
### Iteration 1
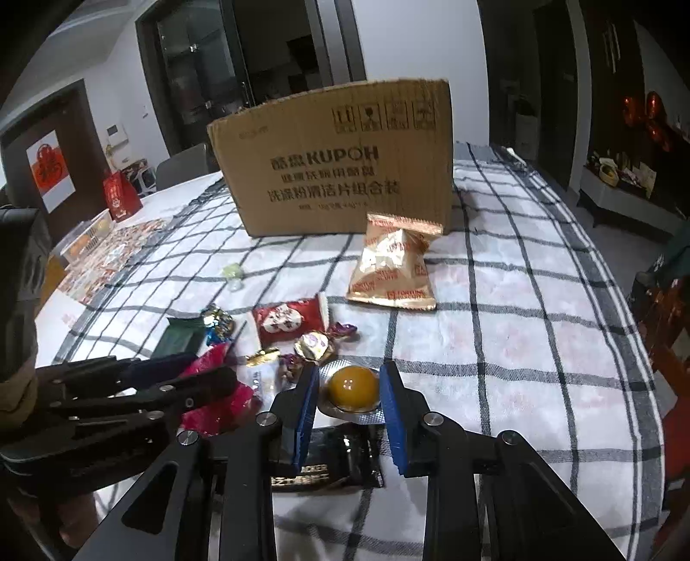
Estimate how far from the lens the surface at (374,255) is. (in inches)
~7.6 inches

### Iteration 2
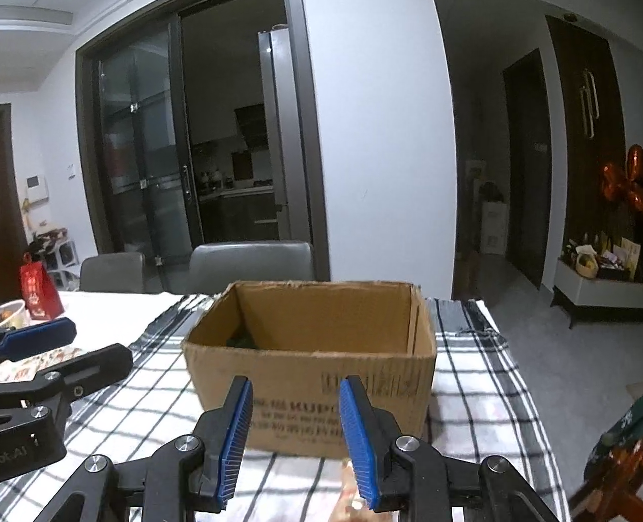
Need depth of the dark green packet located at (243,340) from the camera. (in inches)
~15.8 inches
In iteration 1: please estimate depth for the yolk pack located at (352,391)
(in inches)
~4.7 inches

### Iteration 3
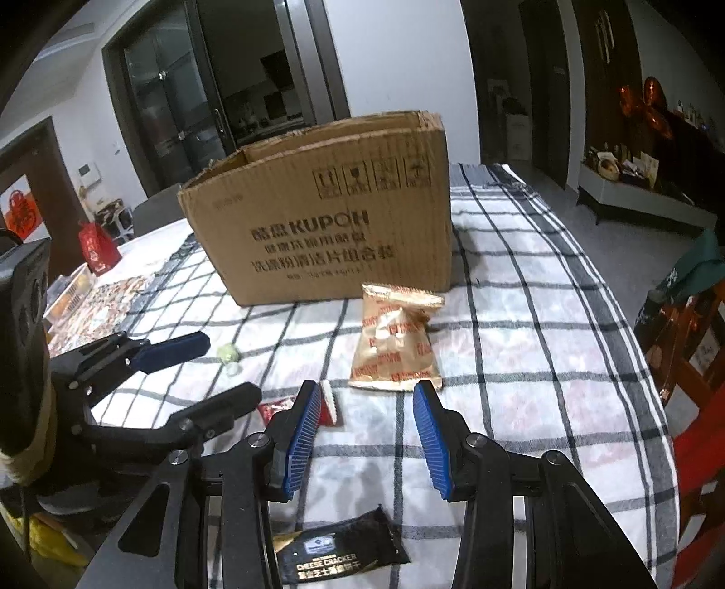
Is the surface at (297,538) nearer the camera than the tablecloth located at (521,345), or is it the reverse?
the surface at (297,538)

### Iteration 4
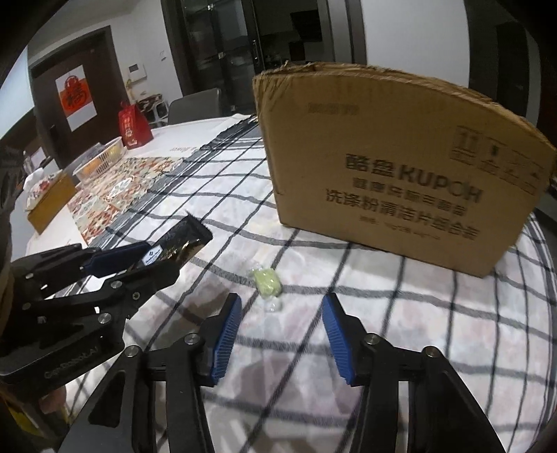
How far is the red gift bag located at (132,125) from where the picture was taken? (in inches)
~23.2 inches
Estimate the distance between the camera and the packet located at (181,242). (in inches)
~5.3 inches
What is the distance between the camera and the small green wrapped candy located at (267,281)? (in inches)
~6.7 inches
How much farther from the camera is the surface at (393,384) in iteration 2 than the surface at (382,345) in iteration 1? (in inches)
2.6 inches
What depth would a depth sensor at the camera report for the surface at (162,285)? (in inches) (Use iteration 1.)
~10.8 inches
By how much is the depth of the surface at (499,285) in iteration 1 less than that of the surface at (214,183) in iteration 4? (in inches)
5.0 inches
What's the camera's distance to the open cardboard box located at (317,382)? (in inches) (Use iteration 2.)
~9.7 inches
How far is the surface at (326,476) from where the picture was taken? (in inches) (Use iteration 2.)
~10.6 inches
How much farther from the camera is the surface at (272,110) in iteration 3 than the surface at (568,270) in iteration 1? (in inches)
103.9 inches
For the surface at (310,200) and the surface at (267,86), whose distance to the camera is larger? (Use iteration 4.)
the surface at (310,200)
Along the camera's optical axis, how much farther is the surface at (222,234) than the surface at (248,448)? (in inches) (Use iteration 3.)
~5.9 inches
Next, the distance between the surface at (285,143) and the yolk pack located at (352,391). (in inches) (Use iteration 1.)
~8.2 inches
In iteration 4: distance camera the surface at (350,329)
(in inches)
~3.4 inches
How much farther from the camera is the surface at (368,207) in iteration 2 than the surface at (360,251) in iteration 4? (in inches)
45.9 inches
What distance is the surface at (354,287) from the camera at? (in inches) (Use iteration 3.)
~10.1 inches
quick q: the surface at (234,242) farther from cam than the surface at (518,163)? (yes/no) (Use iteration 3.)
no
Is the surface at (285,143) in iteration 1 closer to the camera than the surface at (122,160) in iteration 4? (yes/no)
yes
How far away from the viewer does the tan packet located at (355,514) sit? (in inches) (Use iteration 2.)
~7.9 inches
